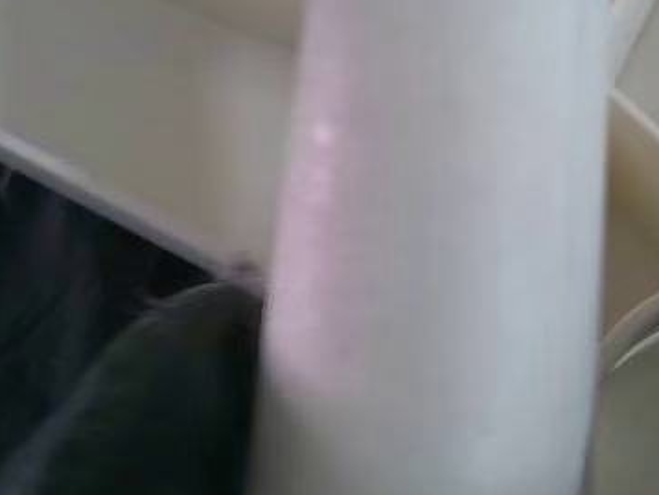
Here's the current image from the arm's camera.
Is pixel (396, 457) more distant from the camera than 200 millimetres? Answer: no
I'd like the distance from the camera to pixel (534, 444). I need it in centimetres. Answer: roughly 7.0 centimetres
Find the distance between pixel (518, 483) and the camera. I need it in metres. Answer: roughly 0.069 metres
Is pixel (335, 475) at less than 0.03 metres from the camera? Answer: no
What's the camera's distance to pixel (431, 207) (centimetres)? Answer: roughly 7.5 centimetres
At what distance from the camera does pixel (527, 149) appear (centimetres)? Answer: roughly 7.8 centimetres
